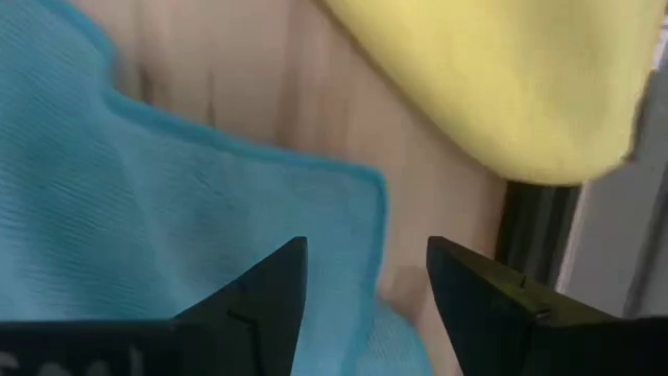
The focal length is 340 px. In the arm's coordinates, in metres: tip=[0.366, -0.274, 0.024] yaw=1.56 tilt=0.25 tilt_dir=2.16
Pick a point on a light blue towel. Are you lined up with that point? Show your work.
Light blue towel: at (149, 204)
Going straight down, the gripper lands at: (346, 220)
Offset right in the picture ~ -0.073 m
Offset up in the picture ~ 0.010 m
Picture right, in the arm's axes = (cos(yaw), sin(yaw)) = (cos(1.56), sin(1.56)) = (0.011, 1.000)
Picture up, in the arm's axes = (-sin(yaw), cos(yaw)) = (-1.000, 0.011)
Move = offset right * picture right + offset up * picture up = -0.073 * (0.011, 1.000) + 0.010 * (-1.000, 0.011) = (-0.011, -0.073) m
New position = tip + move = (0.366, -0.274) + (-0.011, -0.073) = (0.355, -0.347) m
Length of the move = sqrt((-0.011)**2 + (-0.073)**2) = 0.074 m
Lined up (within 0.02 m)? 0.074 >= 0.02, so no
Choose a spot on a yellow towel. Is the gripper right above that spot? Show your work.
Yellow towel: at (523, 71)
Going straight down, the gripper lands at: (346, 220)
Offset right in the picture ~ 0.059 m
Offset up in the picture ~ 0.057 m
Picture right, in the arm's axes = (cos(yaw), sin(yaw)) = (cos(1.56), sin(1.56)) = (0.011, 1.000)
Picture up, in the arm's axes = (-sin(yaw), cos(yaw)) = (-1.000, 0.011)
Move = offset right * picture right + offset up * picture up = 0.059 * (0.011, 1.000) + 0.057 * (-1.000, 0.011) = (-0.056, 0.060) m
New position = tip + move = (0.366, -0.274) + (-0.056, 0.060) = (0.310, -0.214) m
Length of the move = sqrt((-0.056)**2 + 0.060**2) = 0.082 m
Lined up (within 0.02 m)? 0.082 >= 0.02, so no
